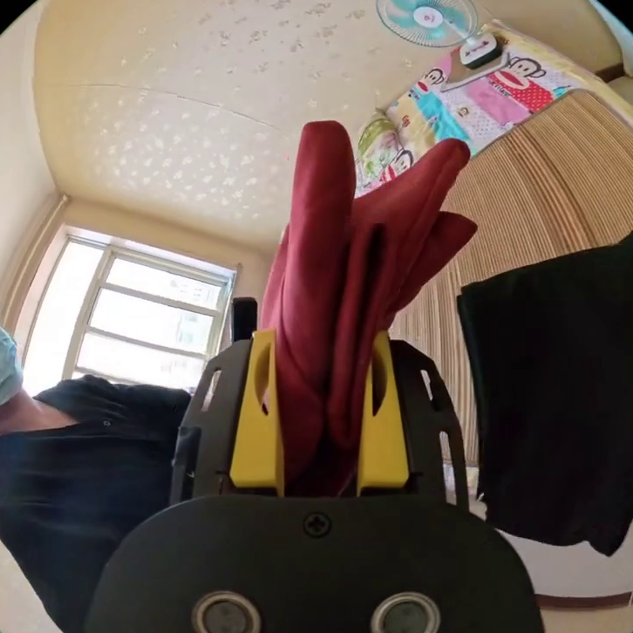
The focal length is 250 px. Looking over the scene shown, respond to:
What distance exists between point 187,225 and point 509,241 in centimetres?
276.8

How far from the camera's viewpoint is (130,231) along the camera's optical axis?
210.2cm

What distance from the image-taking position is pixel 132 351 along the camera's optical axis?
208.0cm

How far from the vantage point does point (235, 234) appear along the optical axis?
8.154ft

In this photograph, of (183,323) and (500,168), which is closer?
(500,168)

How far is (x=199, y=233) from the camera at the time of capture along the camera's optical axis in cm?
248.1

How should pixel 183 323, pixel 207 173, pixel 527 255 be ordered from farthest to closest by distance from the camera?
pixel 183 323
pixel 207 173
pixel 527 255

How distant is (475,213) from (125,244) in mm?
3023

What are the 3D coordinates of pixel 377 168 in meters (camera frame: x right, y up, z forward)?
(0.324, 0.784, 1.153)

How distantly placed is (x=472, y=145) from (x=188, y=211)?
2.42 m

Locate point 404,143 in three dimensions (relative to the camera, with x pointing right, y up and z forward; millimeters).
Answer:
(432, 853, 997)

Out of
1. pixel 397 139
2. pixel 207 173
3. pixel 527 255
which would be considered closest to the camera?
pixel 527 255

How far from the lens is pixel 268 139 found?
1.49 metres

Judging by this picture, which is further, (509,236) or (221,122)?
(221,122)

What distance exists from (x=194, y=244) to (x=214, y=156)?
108.4 centimetres

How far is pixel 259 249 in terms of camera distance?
2.72 meters

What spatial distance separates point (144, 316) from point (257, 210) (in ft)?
5.30

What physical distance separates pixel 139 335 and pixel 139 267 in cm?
79.6

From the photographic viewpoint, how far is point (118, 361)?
6.493 ft

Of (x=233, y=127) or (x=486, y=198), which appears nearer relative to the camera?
(x=486, y=198)

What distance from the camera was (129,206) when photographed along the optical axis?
202.7cm

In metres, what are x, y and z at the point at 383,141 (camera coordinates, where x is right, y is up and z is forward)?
(0.348, 0.919, 1.083)

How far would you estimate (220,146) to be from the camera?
1.54 metres
